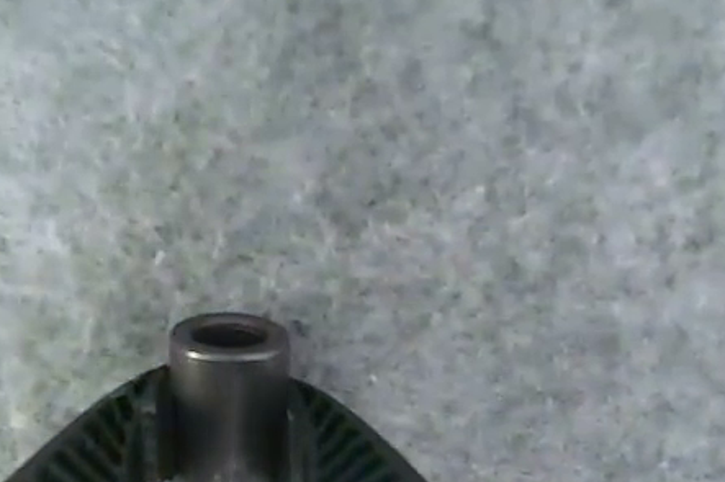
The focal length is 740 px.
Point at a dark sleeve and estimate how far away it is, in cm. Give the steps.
Pixel: (225, 443)
Edges: (174, 433), (288, 433)
Span in the image = 288 − 174 = 114 px
True span ≈ 1.8 cm
Depth = focal length × true span ÷ span in the image = 740 × 1.8 ÷ 114 = 11.7 cm
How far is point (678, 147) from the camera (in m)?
0.114
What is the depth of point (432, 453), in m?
0.126
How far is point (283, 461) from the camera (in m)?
0.115
